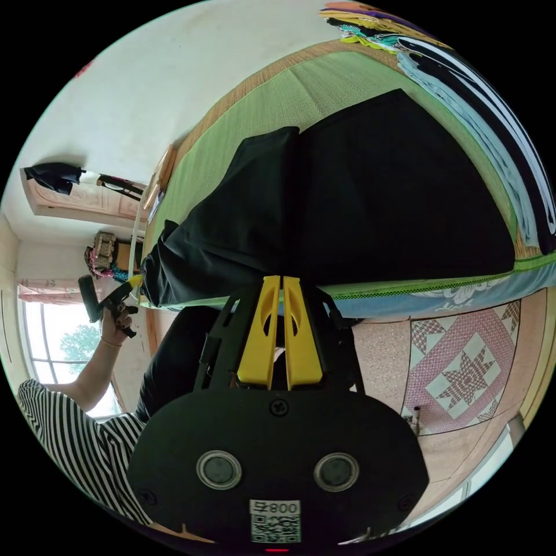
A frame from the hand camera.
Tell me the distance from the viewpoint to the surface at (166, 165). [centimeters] 90.0cm
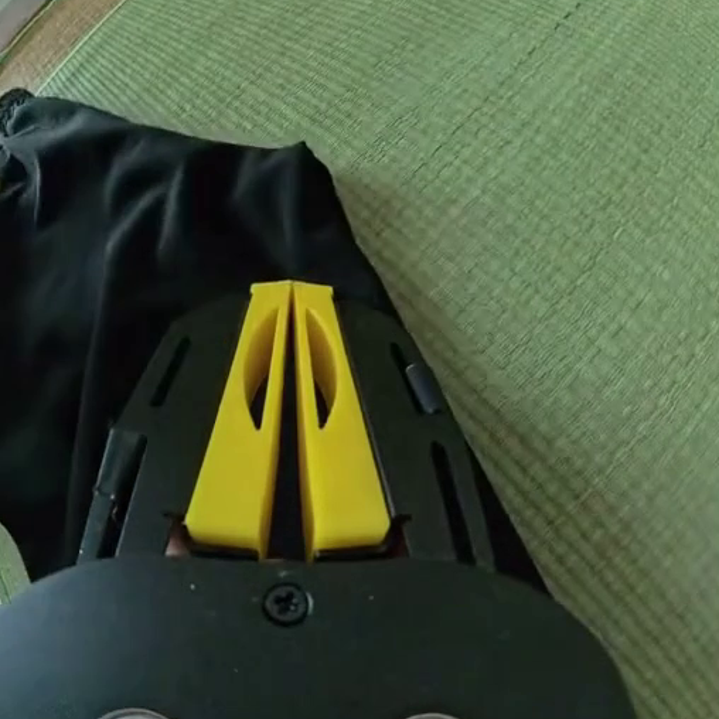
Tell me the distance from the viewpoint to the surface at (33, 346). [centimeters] 28.1cm
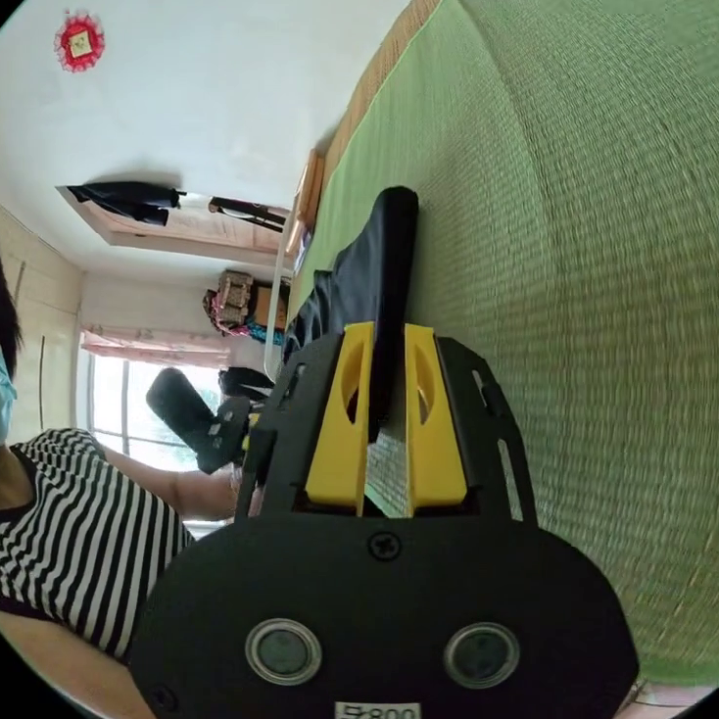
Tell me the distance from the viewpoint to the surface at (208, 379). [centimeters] 438.2cm
